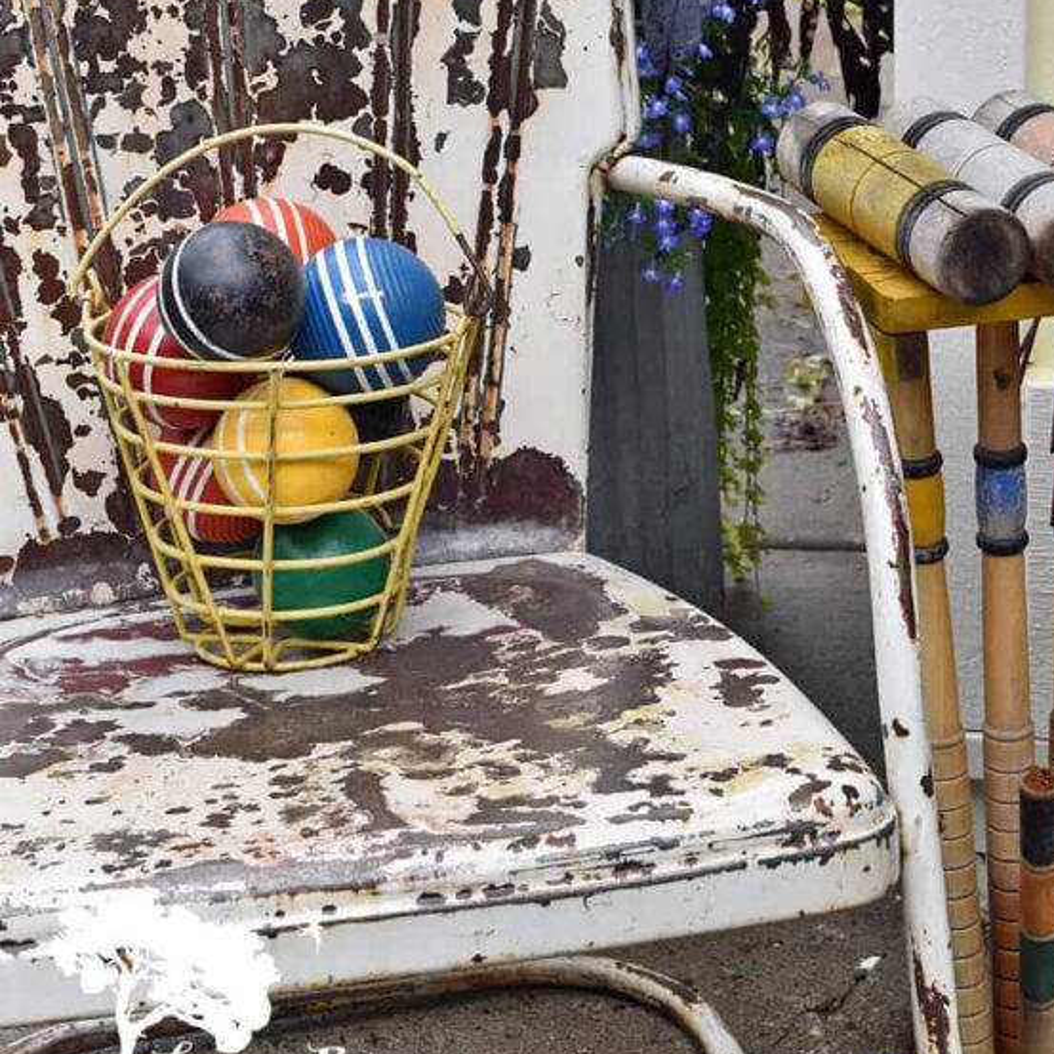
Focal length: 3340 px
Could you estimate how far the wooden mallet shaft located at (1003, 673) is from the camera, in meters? I'd say 2.107 m.
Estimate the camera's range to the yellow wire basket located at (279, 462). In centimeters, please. Approximately 196.5 cm.
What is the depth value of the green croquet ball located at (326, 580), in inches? Roughly 78.6 in.
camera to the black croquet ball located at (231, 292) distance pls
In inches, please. I'd say 76.5 in.
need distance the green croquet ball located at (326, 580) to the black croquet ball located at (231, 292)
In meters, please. Close to 0.189 m.
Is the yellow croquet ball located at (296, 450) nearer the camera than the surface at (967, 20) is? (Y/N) Y
